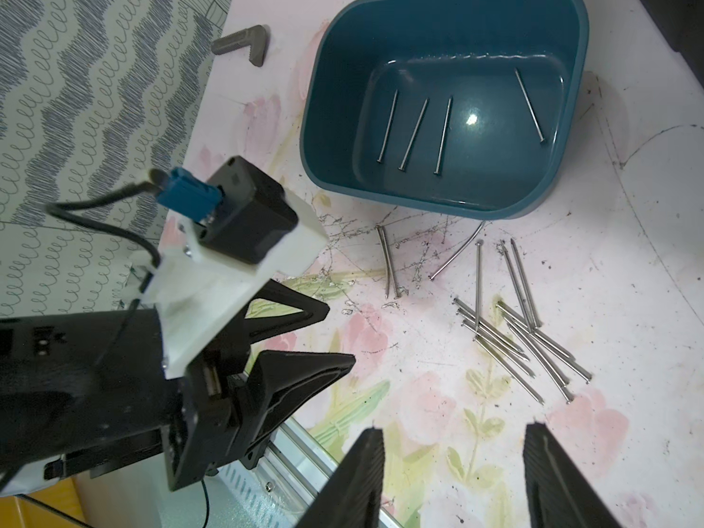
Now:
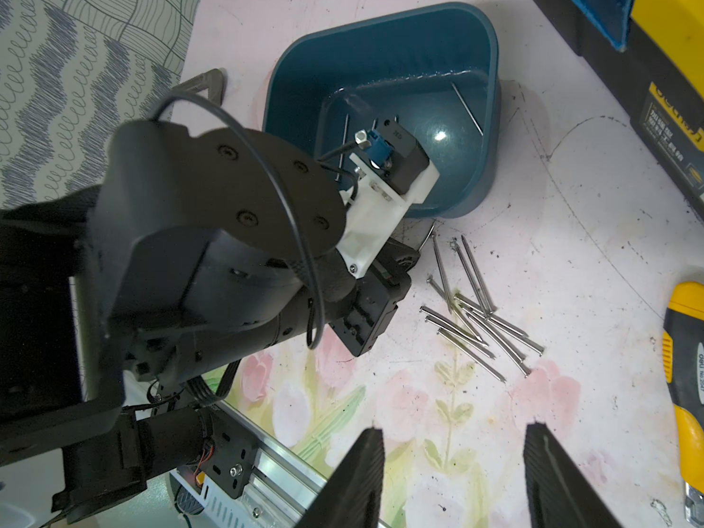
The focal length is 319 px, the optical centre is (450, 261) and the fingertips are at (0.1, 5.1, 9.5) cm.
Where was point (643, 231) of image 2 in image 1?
out of view
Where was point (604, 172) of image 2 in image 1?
[687, 190]
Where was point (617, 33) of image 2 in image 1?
out of view
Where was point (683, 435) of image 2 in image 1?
out of view
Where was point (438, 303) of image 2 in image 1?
[477, 307]
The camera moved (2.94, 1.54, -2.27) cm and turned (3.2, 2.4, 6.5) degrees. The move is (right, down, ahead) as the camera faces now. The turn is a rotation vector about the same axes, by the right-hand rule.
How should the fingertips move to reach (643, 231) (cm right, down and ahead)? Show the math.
In image 1: out of view, so can't triangulate
Estimated depth ≈ 25.2 cm
Right of the camera ≈ 15.2 cm
Down from the camera ≈ -2.2 cm
From the fingertips = (right, down, depth) - fingertips = (15.2, -2.2, 25.2) - (0.1, 5.1, 9.5) = (15.1, -7.3, 15.7) cm
Between the fingers? no
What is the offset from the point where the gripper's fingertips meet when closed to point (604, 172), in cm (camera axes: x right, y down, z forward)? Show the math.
In image 1: (687, 190)
Lens distortion: small
Without the rotation = (687, 190) rotated by (-3.2, -2.4, -6.5) degrees = (656, 186)
Disparity in x = 656 - 604 = 52 px
Pixels from centre = 656 - 450 = 206 px
Depth = (focal length × move right - pixels from centre × move ahead) / disparity = (319 × 2.94 - 206 × (-2.27)) / 52 = (937.86 - (-467.62)) / 52 = 1405.48 / 52 = 27.0 cm
Right of the camera ≈ 13.1 cm
Down from the camera ≈ -7.1 cm
From the fingertips = (right, down, depth) - fingertips = (13.1, -7.1, 27.0) - (0.1, 5.1, 9.5) = (13.0, -12.2, 17.5) cm
Between the fingers? no
